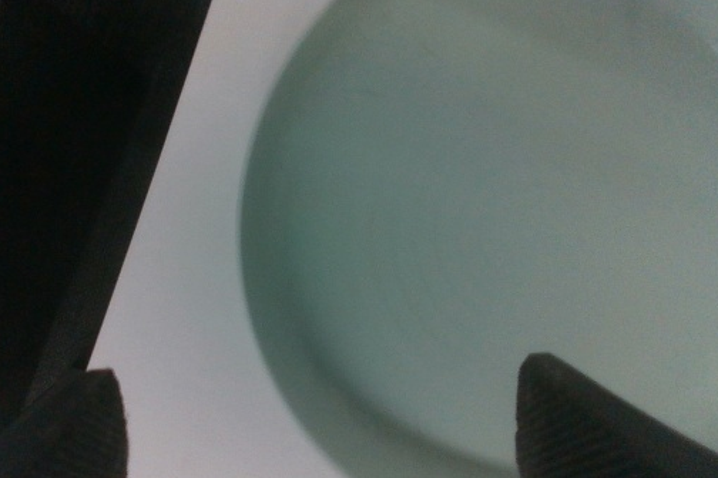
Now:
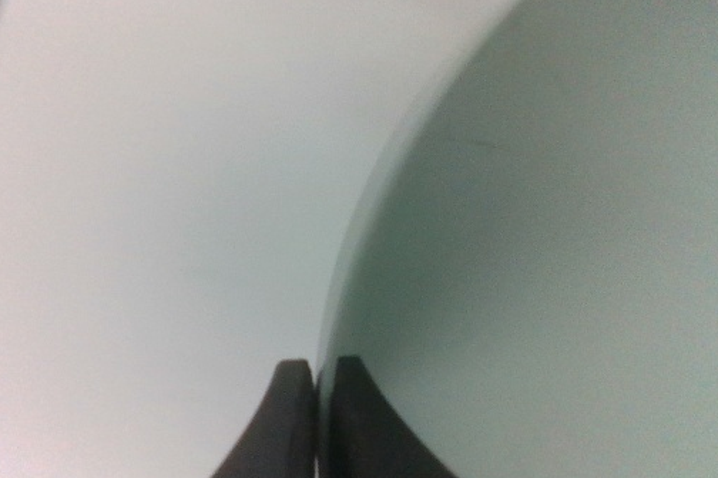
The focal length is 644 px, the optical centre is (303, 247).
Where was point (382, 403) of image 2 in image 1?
on the gripper
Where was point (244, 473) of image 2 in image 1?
on the gripper
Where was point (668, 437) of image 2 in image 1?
out of view
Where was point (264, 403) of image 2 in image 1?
on the gripper
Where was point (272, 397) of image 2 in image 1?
on the gripper
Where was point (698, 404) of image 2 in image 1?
out of view
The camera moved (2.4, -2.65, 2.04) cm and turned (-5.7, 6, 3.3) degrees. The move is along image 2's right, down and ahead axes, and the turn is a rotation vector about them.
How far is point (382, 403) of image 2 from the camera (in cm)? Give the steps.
In image 1: it moves with the camera, so can't triangulate
Depth by eye ~ 9.9 cm
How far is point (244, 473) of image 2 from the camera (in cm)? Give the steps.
In image 1: it moves with the camera, so can't triangulate
Depth by eye ~ 8.1 cm
